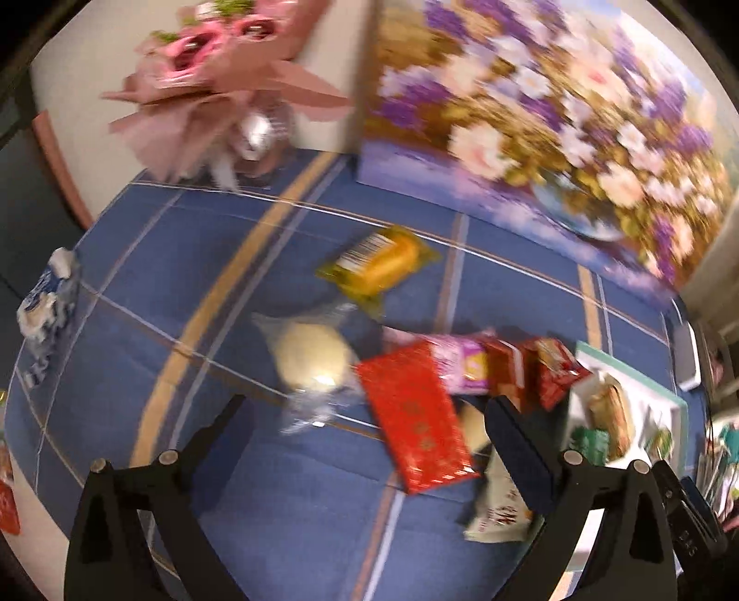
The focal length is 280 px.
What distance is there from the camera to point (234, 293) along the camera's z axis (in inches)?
10.79

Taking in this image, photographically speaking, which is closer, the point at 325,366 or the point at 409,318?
the point at 325,366

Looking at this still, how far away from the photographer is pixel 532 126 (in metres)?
0.237

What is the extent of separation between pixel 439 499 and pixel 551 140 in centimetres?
39.9

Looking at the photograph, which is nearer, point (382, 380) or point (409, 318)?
point (382, 380)

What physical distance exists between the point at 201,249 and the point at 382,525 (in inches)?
13.80

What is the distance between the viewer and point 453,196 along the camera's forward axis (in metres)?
0.345

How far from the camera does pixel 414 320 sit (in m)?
0.272

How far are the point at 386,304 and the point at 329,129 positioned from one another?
1.064ft

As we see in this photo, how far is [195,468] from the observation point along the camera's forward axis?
0.060m

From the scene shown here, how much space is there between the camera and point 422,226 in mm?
338

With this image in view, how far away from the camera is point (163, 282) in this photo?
0.274 metres

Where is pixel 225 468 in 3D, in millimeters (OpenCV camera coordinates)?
(-47, 49, 75)

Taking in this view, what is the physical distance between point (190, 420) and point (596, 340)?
46.0cm

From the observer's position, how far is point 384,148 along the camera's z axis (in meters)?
0.324

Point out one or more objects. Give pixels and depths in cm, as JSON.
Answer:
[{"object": "blue worktop", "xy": [139, 370], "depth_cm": 22.1}]

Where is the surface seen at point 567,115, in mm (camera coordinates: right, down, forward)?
(234, -235, 205)

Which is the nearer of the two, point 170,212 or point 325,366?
point 325,366
